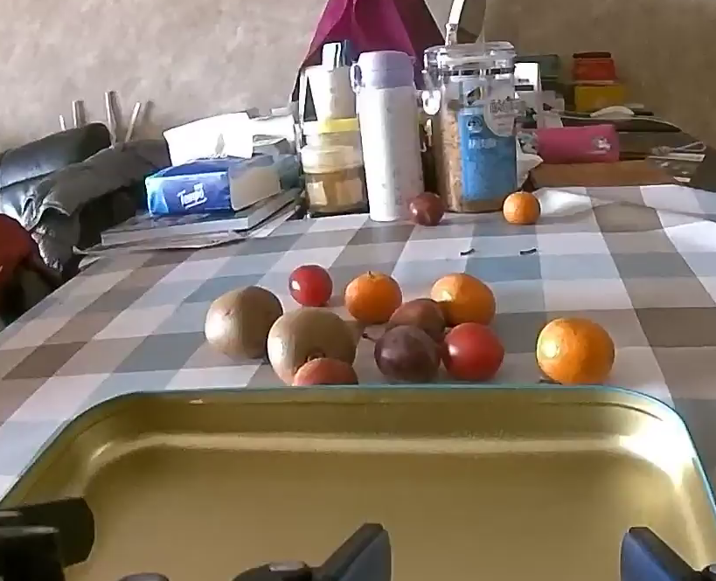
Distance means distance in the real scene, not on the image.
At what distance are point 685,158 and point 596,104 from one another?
755mm

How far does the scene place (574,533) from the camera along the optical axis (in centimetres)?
24.4

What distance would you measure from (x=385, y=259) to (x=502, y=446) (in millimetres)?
338

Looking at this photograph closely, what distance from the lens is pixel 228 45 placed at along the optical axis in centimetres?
190.6

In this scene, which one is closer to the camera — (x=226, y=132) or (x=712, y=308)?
(x=712, y=308)

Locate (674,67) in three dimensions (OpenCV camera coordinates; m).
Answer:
(0.855, -0.665, 1.627)

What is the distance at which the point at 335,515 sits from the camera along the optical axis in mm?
283

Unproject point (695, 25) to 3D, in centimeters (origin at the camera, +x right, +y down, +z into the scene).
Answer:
(89.9, -79.0, 156.9)

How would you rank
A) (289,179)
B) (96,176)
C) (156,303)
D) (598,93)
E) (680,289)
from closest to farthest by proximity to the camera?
1. (680,289)
2. (156,303)
3. (289,179)
4. (96,176)
5. (598,93)

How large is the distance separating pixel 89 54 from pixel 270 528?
216.0cm

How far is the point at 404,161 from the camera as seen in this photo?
731mm

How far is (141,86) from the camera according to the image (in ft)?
6.60

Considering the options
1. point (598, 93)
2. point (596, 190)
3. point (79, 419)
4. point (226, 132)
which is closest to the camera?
point (79, 419)

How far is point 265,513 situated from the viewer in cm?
29.3

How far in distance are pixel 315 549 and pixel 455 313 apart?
200 millimetres

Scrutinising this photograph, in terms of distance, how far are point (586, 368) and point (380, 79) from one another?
46.6cm

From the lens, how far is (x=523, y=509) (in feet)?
0.87

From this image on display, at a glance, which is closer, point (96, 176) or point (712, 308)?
point (712, 308)

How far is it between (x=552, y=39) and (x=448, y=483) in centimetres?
168.2

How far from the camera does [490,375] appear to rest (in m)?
0.37

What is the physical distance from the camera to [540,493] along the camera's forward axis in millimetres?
272

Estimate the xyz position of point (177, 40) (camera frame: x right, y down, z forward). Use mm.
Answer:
(-606, -797, 1933)

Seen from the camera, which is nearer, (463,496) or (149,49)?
(463,496)
